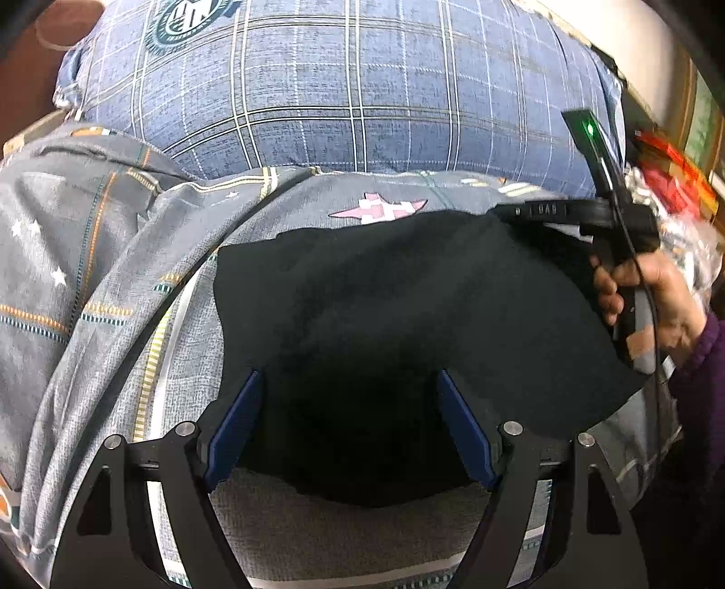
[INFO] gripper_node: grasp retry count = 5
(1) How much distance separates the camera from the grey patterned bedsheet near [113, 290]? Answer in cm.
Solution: 16.1
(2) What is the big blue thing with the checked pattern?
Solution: It looks like a pillow.
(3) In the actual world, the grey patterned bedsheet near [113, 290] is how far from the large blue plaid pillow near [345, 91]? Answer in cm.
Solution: 35.2
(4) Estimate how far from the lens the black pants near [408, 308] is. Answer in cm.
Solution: 13.5
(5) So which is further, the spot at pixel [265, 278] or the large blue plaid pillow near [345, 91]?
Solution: large blue plaid pillow near [345, 91]
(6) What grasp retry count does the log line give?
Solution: 5 retries
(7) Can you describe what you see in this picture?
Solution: A piece of black fabric lies on a grey patterned bedsheet in front of a blue plaid pillow, with my gripper's fingers in the foreground and a person's hand holding a black handheld device on the right.
